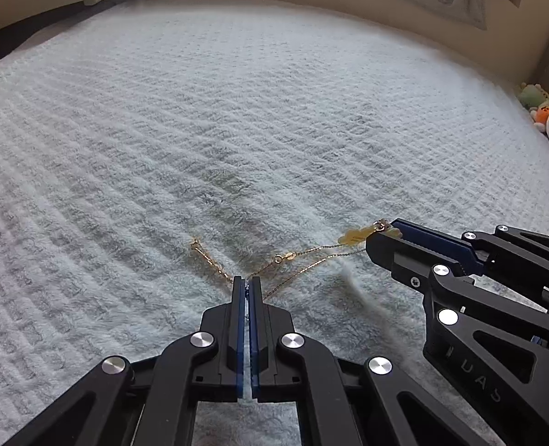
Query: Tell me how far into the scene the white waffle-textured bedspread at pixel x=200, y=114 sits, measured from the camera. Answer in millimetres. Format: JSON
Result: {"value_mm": 225}
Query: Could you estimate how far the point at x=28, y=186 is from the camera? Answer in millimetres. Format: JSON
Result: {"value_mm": 152}
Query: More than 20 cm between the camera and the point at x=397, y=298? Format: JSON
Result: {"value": false}
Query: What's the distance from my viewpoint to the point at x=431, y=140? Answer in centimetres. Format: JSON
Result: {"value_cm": 27.8}
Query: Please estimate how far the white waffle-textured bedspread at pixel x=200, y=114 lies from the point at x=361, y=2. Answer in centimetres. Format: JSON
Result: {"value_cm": 90.5}
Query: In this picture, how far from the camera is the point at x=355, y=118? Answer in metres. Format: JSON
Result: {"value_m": 0.265}
